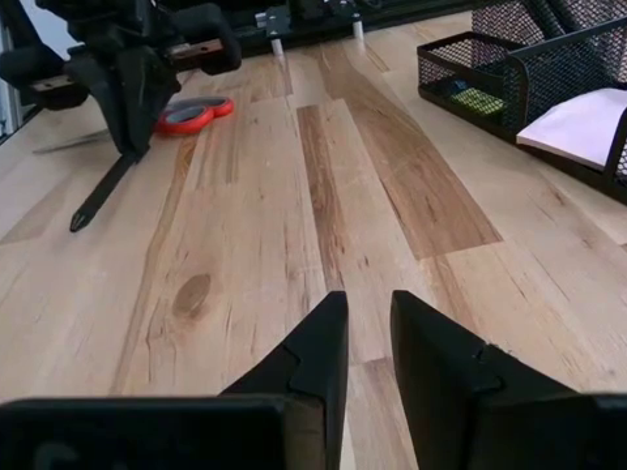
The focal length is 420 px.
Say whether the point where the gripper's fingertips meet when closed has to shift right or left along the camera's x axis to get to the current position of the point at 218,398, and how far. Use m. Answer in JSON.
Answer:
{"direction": "left", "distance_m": 0.024}

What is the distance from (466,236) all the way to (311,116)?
0.659ft

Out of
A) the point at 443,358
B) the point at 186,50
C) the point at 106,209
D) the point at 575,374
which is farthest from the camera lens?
the point at 186,50

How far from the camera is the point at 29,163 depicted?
0.397 metres

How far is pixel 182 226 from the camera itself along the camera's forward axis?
264mm

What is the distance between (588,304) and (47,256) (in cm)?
29.1

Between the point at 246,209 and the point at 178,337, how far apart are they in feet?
0.322

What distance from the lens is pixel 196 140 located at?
369mm

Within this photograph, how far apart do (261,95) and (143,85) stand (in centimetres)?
13.4

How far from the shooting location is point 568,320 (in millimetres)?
158

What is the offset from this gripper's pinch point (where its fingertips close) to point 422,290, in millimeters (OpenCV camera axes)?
(33, 6, 76)

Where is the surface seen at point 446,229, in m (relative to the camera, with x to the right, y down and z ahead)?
(0.068, -0.003, 0.214)

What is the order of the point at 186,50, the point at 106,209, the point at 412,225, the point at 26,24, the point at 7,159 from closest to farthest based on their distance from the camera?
the point at 412,225, the point at 106,209, the point at 186,50, the point at 7,159, the point at 26,24

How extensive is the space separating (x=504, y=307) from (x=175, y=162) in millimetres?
268

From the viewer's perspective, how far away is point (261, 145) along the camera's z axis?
0.335m

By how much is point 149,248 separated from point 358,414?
162 mm

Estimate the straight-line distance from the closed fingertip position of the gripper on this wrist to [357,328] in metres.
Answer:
0.070

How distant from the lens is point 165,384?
17.3 centimetres

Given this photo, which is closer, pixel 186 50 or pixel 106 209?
pixel 106 209

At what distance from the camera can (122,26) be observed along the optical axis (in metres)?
0.326

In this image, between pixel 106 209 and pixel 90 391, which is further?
pixel 106 209

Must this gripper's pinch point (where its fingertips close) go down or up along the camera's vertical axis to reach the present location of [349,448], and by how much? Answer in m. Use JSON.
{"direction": "down", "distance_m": 0.051}

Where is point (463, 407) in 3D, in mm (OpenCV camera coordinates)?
(22, 25, 61)

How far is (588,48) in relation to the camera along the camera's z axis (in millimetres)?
262

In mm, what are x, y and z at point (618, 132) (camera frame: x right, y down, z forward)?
(144, -48, 192)

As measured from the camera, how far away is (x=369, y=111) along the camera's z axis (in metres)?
0.350

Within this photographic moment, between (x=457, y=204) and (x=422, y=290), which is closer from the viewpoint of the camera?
(x=422, y=290)
